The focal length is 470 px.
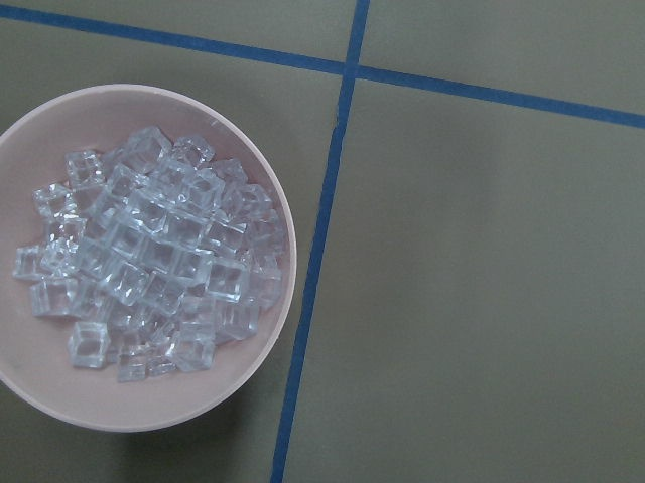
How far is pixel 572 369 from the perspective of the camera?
364mm

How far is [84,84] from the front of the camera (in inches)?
14.43

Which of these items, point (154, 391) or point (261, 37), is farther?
point (261, 37)

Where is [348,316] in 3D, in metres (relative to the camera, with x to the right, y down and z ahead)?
(0.019, 0.060, 0.365)

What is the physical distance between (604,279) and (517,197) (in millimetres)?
93

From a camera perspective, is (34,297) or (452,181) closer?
(34,297)

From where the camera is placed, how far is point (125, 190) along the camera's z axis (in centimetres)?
31.6

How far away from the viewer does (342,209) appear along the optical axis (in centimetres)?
36.4

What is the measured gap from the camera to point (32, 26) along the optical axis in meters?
0.367

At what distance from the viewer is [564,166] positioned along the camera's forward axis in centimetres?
36.2

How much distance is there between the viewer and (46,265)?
31.3 cm

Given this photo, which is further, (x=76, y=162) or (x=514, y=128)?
(x=514, y=128)

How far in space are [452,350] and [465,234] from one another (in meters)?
0.091

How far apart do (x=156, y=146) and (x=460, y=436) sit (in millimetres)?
314

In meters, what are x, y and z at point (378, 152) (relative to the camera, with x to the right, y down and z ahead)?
(0.043, -0.069, 0.364)

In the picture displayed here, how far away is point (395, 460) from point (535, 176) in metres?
0.248

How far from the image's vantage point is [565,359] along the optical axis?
14.34 inches

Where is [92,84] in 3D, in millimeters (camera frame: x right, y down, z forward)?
(-182, -123, 366)

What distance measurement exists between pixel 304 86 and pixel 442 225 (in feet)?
0.504

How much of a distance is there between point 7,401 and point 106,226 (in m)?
0.180

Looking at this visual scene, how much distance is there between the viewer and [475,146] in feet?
1.191
